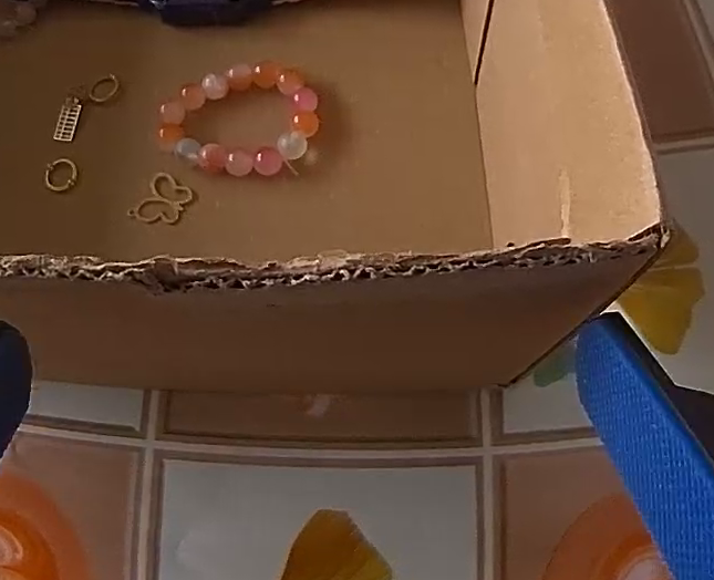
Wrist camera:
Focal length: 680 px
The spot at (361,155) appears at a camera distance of 22.1 centimetres.
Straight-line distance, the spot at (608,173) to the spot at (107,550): 16.3 centimetres.
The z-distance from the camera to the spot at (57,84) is 23.0 centimetres.
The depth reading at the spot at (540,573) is 17.7 centimetres.
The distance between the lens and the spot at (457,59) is 23.4 centimetres.
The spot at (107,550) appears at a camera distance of 17.8 centimetres.
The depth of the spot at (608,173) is 11.2 centimetres.
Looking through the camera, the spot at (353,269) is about 9.7 centimetres away.
